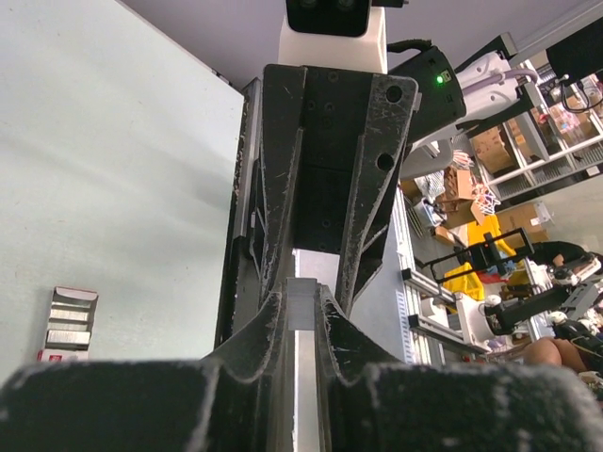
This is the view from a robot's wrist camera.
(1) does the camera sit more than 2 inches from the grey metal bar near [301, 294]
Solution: yes
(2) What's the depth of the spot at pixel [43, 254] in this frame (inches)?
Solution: I'd estimate 14.3 inches.
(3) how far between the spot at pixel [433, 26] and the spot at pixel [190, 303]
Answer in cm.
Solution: They're about 69.0 centimetres apart.
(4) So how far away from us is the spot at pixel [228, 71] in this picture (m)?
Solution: The camera is 0.761 metres from the spot at pixel [228, 71].
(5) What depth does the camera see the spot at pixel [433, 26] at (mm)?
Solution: 726 millimetres, roughly.
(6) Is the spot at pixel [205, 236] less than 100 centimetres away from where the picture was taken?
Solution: yes
